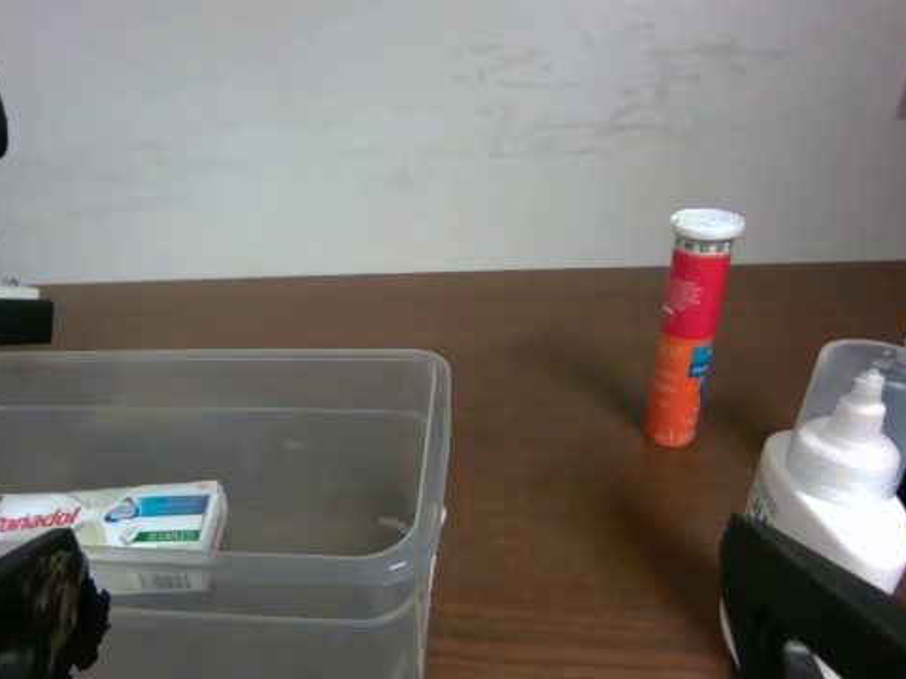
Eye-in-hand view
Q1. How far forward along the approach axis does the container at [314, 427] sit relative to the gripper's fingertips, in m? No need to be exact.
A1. Approx. 0.20m.

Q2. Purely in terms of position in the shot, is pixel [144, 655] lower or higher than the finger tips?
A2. Lower.

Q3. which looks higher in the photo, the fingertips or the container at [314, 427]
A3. The container at [314, 427].

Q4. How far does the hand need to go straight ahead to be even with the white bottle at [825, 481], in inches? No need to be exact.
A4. Approx. 3in.

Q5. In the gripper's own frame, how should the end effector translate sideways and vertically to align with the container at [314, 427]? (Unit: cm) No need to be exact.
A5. Left 3cm, then down 10cm.

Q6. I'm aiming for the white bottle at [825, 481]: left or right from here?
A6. Right.

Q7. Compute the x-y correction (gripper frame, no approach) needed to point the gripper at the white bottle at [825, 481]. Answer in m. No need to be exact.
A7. Right 0.14m, then down 0.05m.

